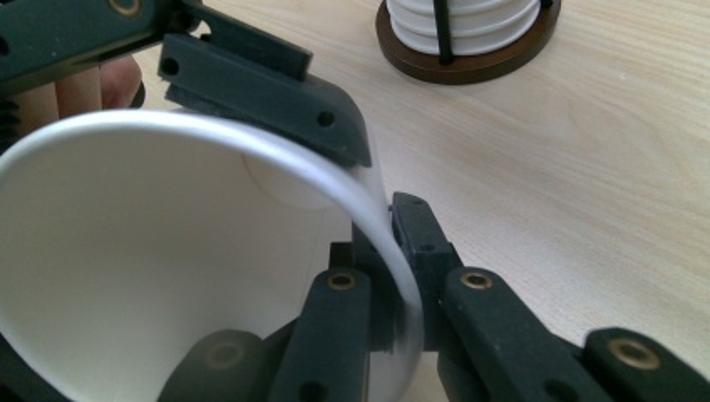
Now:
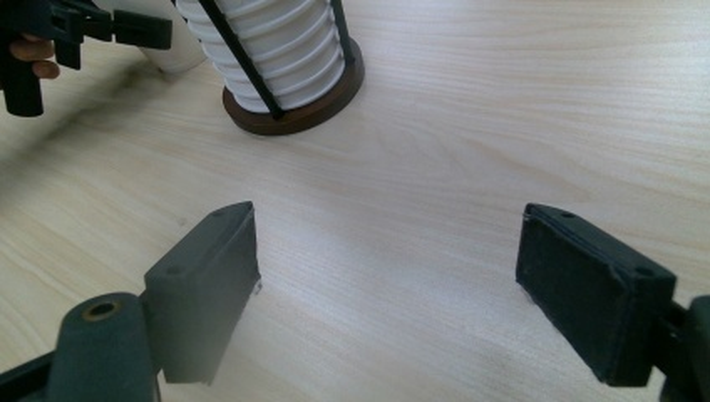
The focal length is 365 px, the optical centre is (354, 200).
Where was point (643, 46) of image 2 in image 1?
out of view
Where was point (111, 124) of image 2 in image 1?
hidden
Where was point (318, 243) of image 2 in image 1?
[484, 227]
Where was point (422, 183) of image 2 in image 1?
[626, 184]
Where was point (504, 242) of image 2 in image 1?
out of view
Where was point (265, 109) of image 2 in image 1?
[433, 50]
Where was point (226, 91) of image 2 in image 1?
[384, 14]
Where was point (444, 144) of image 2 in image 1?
[662, 139]
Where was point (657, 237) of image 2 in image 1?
out of view
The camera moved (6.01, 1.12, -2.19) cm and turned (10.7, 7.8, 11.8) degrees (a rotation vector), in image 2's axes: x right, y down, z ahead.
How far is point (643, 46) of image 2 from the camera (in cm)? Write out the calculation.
Same point in image 1: out of view, so can't triangulate
Estimated depth ≈ 21.4 cm
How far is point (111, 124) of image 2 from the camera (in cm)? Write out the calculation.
Same point in image 1: hidden, so can't triangulate
Estimated depth ≈ 30.7 cm
